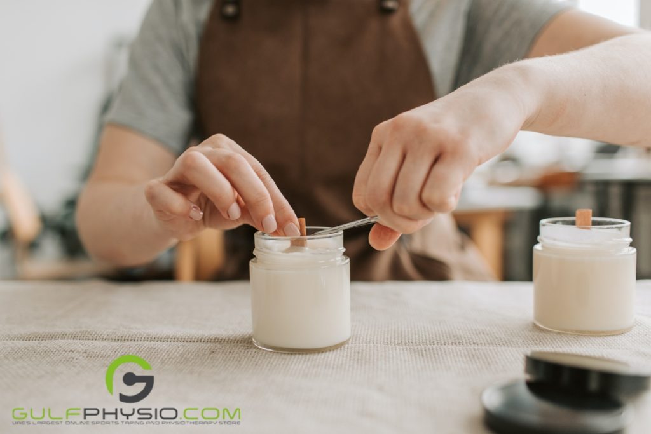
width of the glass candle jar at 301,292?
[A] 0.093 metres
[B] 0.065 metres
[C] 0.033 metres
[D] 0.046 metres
B

